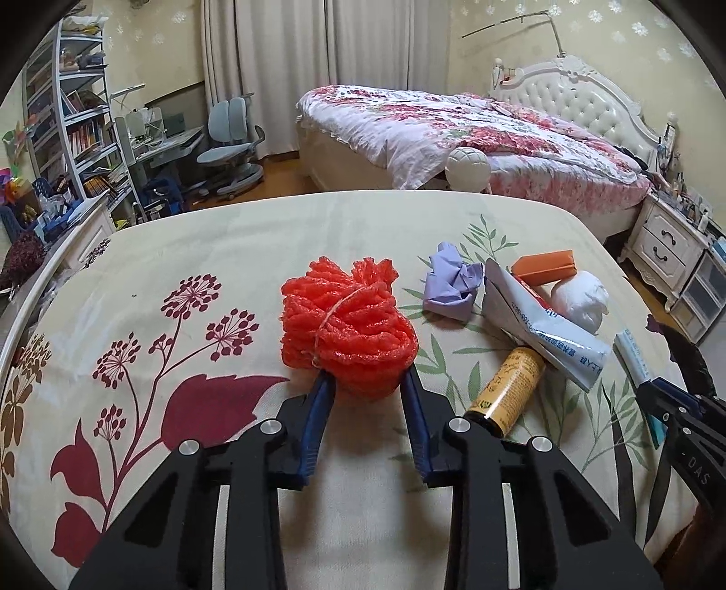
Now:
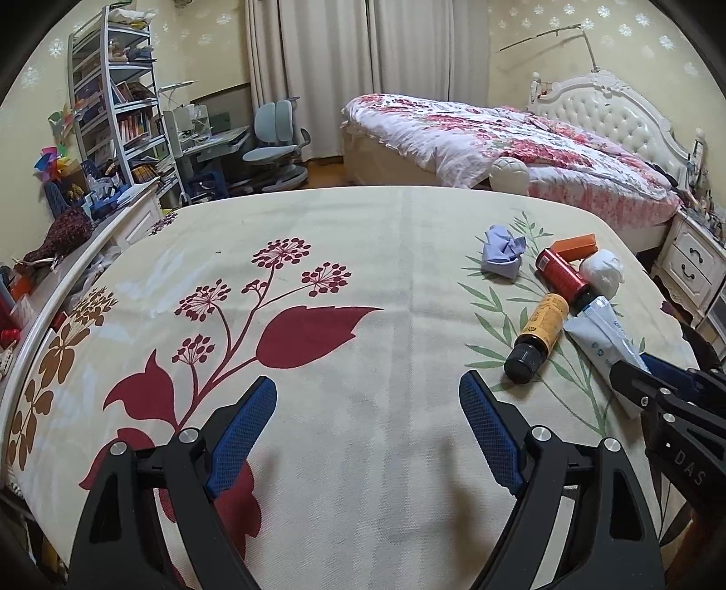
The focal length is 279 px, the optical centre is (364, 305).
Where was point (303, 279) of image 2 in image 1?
[207, 335]
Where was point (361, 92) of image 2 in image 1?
[317, 84]
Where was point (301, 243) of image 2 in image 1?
[212, 281]
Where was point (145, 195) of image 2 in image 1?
[95, 211]
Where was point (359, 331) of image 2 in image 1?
[262, 411]
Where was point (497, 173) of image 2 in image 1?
[453, 166]
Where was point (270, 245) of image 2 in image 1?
[182, 285]
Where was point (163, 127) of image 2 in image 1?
[115, 134]
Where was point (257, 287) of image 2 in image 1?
[163, 345]
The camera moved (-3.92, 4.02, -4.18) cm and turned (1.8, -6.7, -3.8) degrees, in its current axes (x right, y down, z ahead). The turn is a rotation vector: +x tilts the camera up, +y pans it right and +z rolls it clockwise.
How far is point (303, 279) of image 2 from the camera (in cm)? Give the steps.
Same point in image 1: (207, 335)
Lens distortion: too large to triangulate
Depth by eye ~ 22.1 cm
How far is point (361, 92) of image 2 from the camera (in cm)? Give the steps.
Same point in image 1: (317, 84)
Lens distortion: too large to triangulate
Depth by eye ~ 210.0 cm
